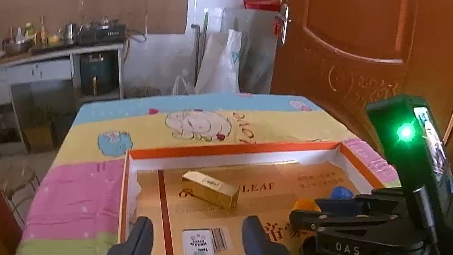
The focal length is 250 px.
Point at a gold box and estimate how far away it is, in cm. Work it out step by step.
Pixel: (210, 189)
Opposite edges: (181, 178), (237, 201)
Apparent span = sqrt((237 - 181)^2 + (201 - 178)^2) = 61 px
True span: about 6.3 cm
Depth = focal length * true span / apparent span = 250 * 6.3 / 61 = 25.8 cm
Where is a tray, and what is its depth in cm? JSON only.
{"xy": [234, 150], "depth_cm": 29.9}
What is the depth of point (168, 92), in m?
2.00
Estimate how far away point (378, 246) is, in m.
0.11
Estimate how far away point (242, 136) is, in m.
0.38
